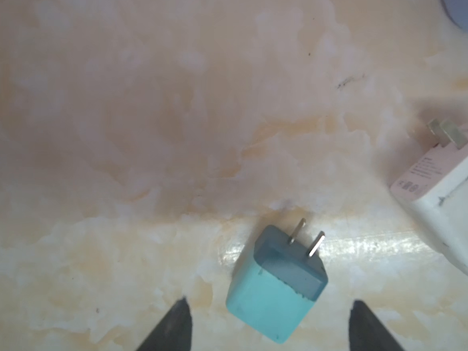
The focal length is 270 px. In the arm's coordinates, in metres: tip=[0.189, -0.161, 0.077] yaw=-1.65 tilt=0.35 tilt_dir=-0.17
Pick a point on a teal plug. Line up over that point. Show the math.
Teal plug: pixel (281, 279)
Spot straight below the gripper: (266, 257)
Offset right in the image ~ 0.008 m
Offset up in the image ~ -0.010 m
Image right, in the arm's axes = (cos(yaw), sin(yaw)) = (cos(-1.65), sin(-1.65)) = (-0.079, -0.997)
Image up, in the arm's axes = (-sin(yaw), cos(yaw)) = (0.997, -0.079)
Move = offset right * image right + offset up * image up = 0.008 * (-0.079, -0.997) + (-0.010) * (0.997, -0.079) = (-0.011, -0.007) m
New position = tip + move = (0.189, -0.161) + (-0.011, -0.007) = (0.178, -0.168) m
Distance to move = sqrt((-0.011)**2 + (-0.007)**2) = 0.013 m
Lined up before the move (within 0.02 m)? 0.013 < 0.02, so yes
